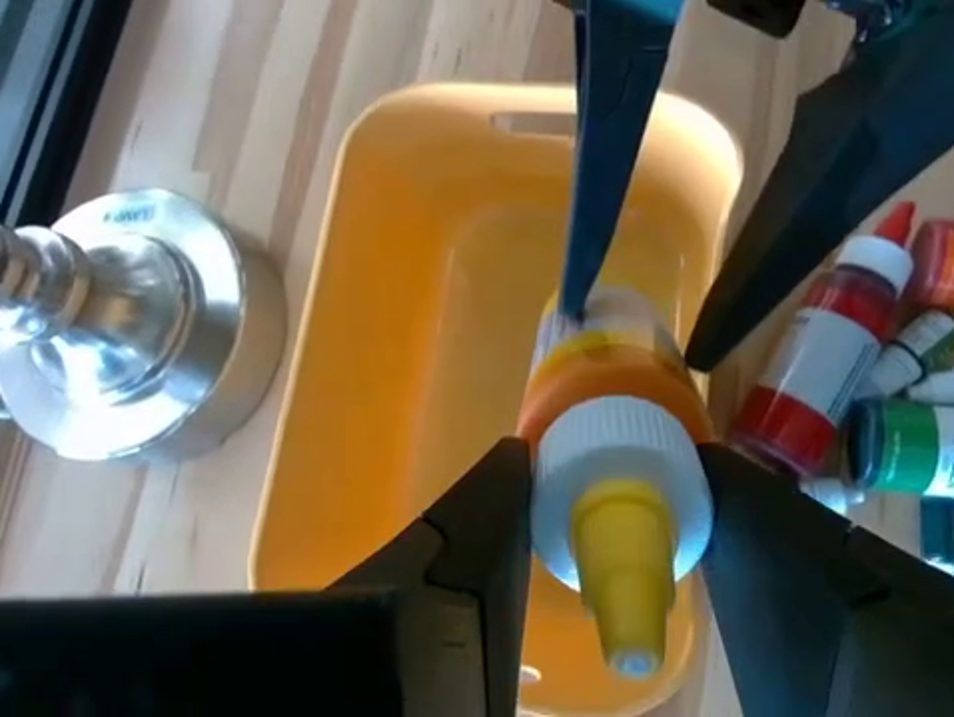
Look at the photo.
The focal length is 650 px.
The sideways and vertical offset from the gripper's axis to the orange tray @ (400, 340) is 8.9 centimetres to the left and 3.5 centimetres down.
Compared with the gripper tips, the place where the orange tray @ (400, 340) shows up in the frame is higher.
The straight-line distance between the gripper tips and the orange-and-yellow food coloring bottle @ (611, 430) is 1.5 centimetres.
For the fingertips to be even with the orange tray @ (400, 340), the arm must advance 18.1 centimetres.
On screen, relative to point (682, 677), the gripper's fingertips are higher.
